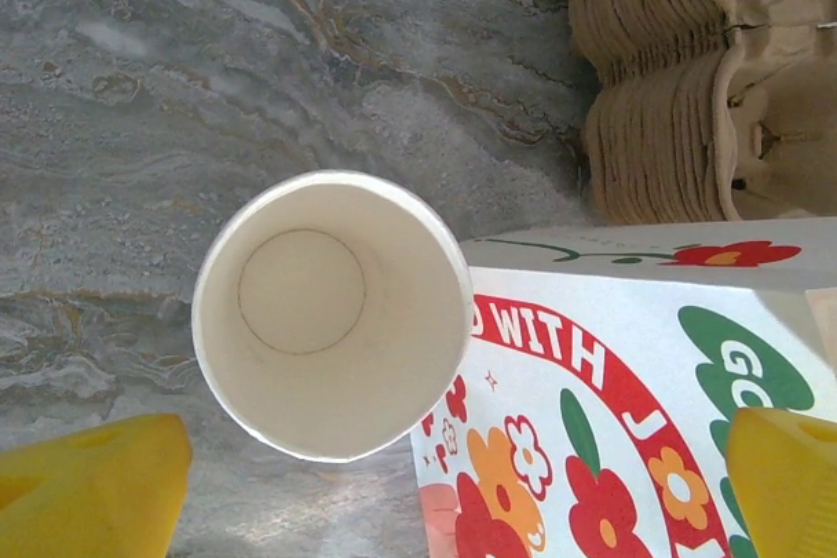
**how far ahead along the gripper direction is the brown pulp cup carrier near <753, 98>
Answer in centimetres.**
24.7 cm.

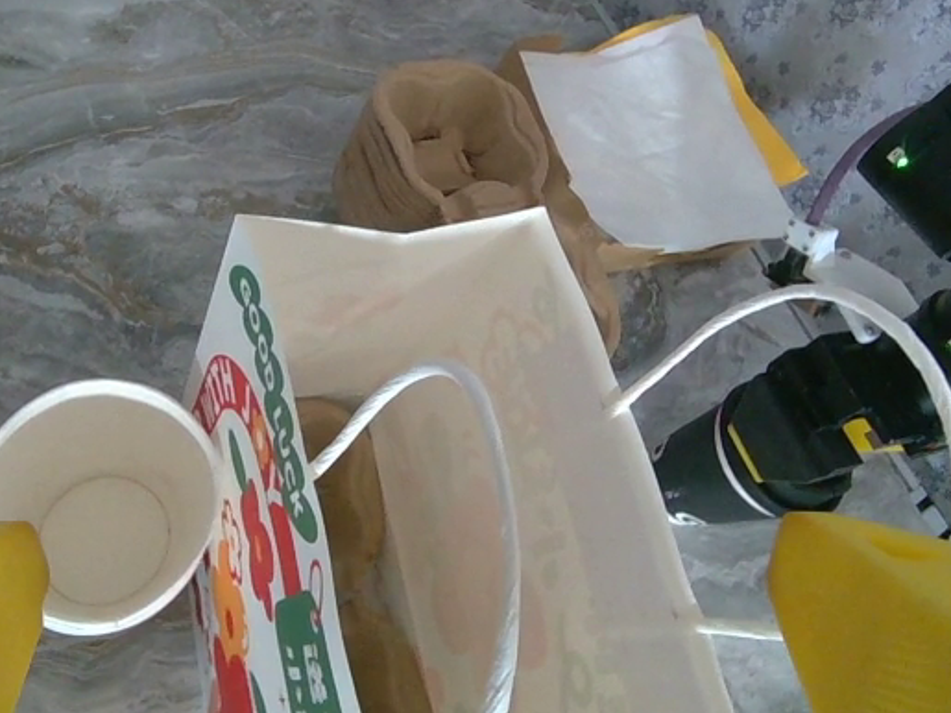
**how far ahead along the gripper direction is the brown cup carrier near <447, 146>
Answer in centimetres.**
41.0 cm.

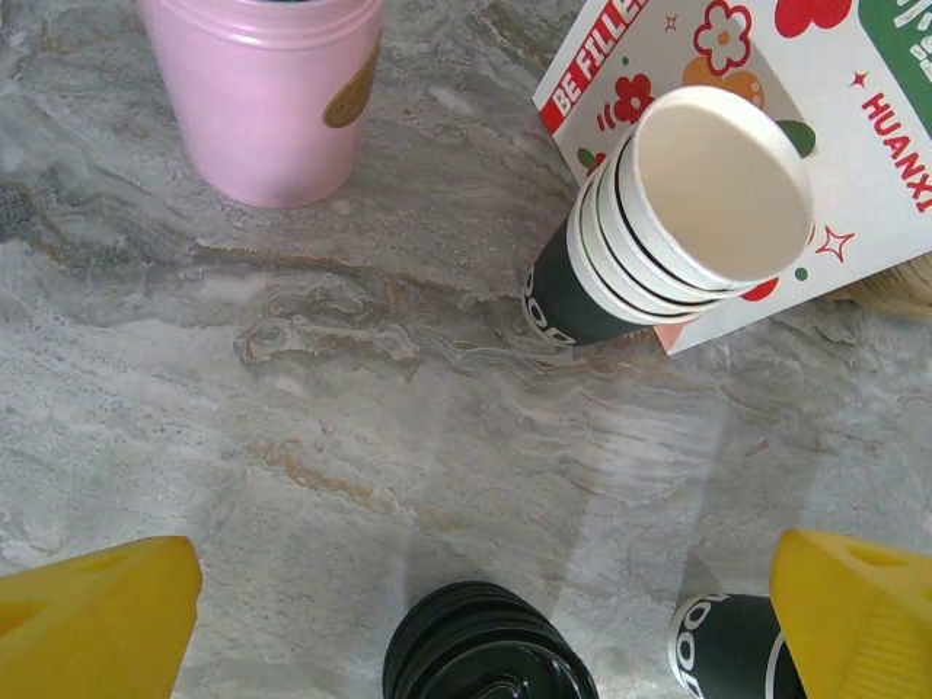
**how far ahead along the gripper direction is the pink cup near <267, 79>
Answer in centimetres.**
19.1 cm.

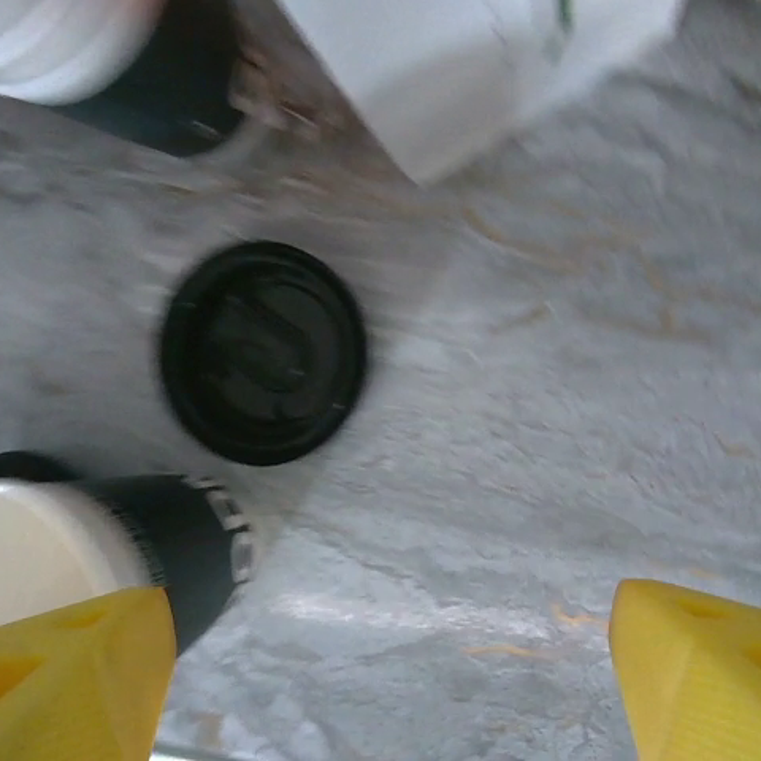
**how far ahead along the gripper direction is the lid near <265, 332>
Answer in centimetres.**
18.2 cm.

